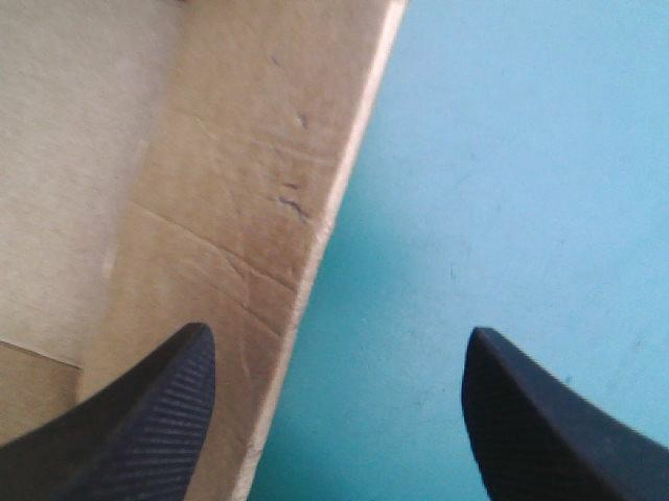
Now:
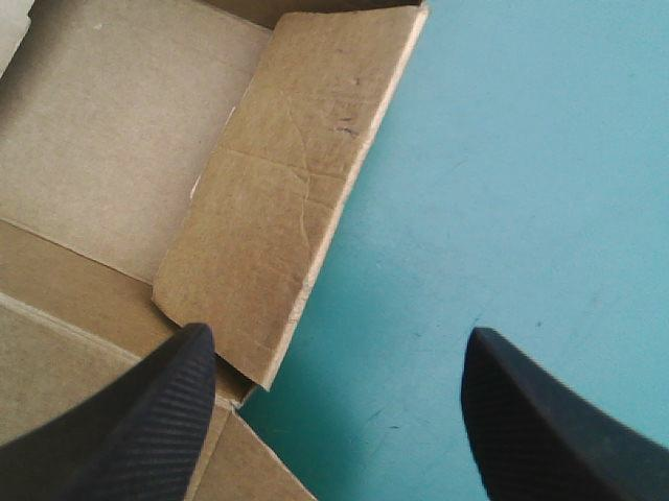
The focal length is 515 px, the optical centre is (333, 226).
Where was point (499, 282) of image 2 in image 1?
[519, 330]
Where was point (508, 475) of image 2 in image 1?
on the gripper
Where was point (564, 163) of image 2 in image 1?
[601, 171]
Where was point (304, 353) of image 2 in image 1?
[279, 434]
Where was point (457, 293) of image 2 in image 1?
hidden
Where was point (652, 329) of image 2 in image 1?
out of view
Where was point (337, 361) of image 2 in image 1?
[320, 441]
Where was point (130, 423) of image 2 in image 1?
on the gripper
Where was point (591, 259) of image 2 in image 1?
[635, 293]
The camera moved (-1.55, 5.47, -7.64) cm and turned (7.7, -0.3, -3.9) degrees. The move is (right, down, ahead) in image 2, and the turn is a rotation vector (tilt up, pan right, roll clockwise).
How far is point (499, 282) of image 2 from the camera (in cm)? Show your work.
Same point in image 1: (519, 330)
Lens distortion: small
With the camera's turn undone = (519, 330) rotated by (-7.7, 0.3, 3.9) degrees = (519, 418)
Parallax in y = 418 − 282 = 136 px
Pixels from centre = 418 − 226 = 192 px
Depth = (focal length × move down − pixels from centre × move ahead) / parallax = (515 × 5.47 − 192 × (-7.64)) / 136 = (2817.05 − (-1466.88)) / 136 = 4283.93 / 136 = 31.5 cm
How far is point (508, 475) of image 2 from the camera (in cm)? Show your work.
Same point in image 1: it moves with the camera, so can't triangulate
Depth by eye ≈ 9.5 cm
